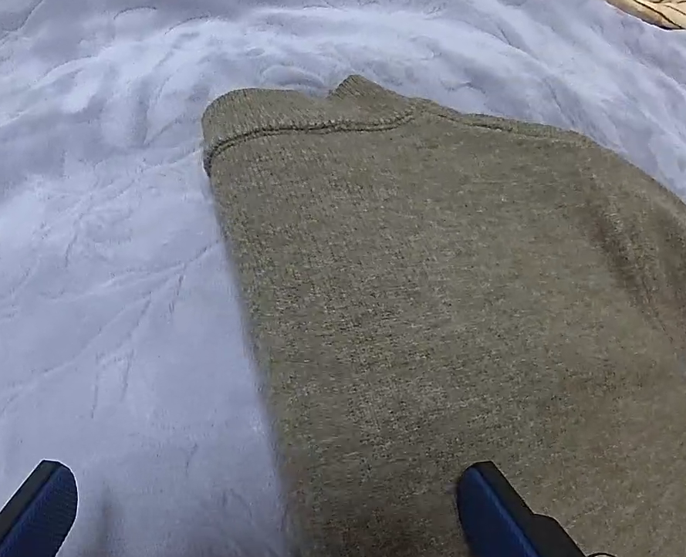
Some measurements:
(1) Could you estimate how far point (529, 416) is from the camera in meters? No need to be exact. Answer in JSON.
Solution: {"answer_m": 0.13}
(2) Please tell me the depth of point (233, 22) as seen from the camera. Use meters. No need to be exact. Answer in JSON.
Solution: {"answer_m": 0.22}
(3) Which is further into the scene, point (507, 530) or point (439, 42)? Answer in JSON.
Solution: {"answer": "point (439, 42)"}
